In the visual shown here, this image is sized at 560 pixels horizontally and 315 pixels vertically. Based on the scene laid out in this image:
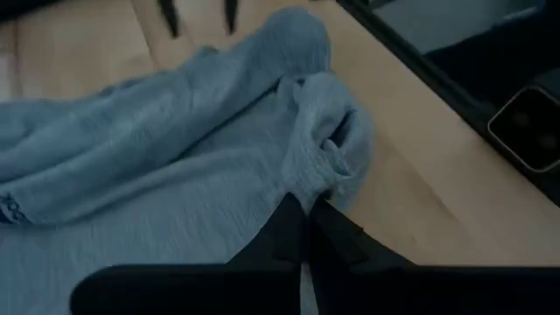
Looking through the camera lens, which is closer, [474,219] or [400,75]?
[474,219]

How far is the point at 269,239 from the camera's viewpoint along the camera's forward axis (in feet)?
0.23

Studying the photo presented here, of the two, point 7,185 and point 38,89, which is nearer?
point 7,185

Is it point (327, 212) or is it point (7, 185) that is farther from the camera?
point (7, 185)

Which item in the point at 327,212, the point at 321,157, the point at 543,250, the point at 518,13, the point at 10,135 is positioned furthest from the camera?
the point at 518,13

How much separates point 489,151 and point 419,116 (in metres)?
0.05

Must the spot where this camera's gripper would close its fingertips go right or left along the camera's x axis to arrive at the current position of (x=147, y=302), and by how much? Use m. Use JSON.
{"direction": "left", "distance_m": 0.028}

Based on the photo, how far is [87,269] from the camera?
178 millimetres

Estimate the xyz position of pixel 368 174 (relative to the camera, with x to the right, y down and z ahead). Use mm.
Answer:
(60, 10, 198)

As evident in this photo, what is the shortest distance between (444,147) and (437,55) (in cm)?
9.3

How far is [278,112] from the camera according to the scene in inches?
8.24

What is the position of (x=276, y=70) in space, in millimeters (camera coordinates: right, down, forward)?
(-5, -66, 208)

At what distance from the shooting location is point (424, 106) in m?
0.22

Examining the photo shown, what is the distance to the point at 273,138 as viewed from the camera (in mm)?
201

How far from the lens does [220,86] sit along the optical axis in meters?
0.20

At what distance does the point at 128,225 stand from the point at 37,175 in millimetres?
65

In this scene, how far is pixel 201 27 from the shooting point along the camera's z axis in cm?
29.9

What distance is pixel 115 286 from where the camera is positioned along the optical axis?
36 mm

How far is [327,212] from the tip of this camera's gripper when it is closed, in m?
0.02

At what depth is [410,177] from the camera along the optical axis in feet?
0.64

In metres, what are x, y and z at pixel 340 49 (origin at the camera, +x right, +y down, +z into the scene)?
(0.054, -0.102, 0.259)

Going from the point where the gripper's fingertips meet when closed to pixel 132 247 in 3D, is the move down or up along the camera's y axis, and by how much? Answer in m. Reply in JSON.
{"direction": "down", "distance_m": 0.037}

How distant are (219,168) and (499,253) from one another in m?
0.18

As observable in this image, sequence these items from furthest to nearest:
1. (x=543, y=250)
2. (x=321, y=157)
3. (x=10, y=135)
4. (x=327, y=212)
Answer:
(x=10, y=135)
(x=543, y=250)
(x=321, y=157)
(x=327, y=212)

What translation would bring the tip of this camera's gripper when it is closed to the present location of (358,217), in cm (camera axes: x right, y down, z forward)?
(3.9, 1.8, 7.5)

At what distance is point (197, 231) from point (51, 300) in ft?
0.32

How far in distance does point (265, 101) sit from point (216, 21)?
0.15 metres
